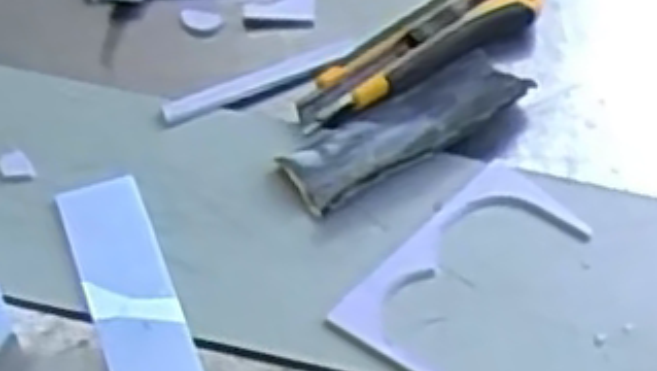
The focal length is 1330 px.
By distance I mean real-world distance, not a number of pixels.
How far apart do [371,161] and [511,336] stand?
11.8 centimetres

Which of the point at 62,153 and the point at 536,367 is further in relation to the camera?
the point at 62,153

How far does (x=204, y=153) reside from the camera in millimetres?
683

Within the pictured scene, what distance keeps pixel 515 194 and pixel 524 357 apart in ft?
0.321

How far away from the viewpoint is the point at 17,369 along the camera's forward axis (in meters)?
0.606

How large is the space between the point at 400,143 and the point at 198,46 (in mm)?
140

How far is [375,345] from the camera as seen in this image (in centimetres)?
59.9

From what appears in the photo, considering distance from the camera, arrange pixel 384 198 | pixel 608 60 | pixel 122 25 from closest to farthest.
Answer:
1. pixel 384 198
2. pixel 122 25
3. pixel 608 60

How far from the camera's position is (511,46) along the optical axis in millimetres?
726

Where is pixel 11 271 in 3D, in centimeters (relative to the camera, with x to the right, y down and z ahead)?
(-14.7, 4.0, 63.3)

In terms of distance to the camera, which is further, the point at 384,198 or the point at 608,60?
the point at 608,60

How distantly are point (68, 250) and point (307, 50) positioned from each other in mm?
180

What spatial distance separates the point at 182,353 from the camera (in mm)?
598

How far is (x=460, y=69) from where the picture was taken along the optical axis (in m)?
0.716

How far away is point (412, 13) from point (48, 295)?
0.829ft

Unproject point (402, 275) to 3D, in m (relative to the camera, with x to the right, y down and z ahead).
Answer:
(0.035, 0.042, 0.625)

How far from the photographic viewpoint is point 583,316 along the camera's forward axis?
60.9 cm

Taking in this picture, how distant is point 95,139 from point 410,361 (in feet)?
0.678

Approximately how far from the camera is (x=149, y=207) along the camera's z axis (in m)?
0.656

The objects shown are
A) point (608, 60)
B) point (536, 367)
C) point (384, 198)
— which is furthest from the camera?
point (608, 60)

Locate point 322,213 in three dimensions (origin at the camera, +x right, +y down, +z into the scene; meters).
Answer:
(-0.003, 0.014, 0.647)

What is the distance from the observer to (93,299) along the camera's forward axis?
0.620m

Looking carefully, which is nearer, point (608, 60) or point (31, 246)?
point (31, 246)
